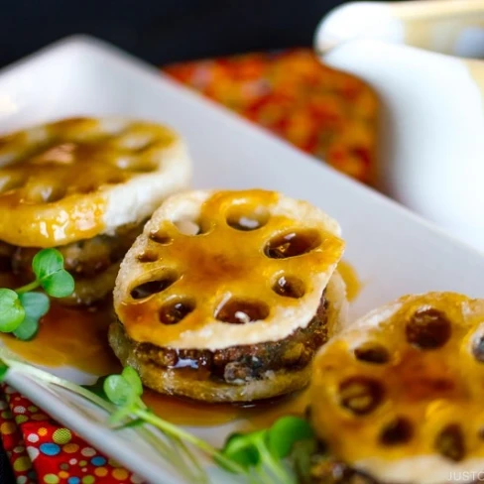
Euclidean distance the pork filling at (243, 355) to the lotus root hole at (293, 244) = 3.6cm
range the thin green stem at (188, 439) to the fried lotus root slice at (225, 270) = 4.3cm
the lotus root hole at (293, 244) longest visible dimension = 1.5cm
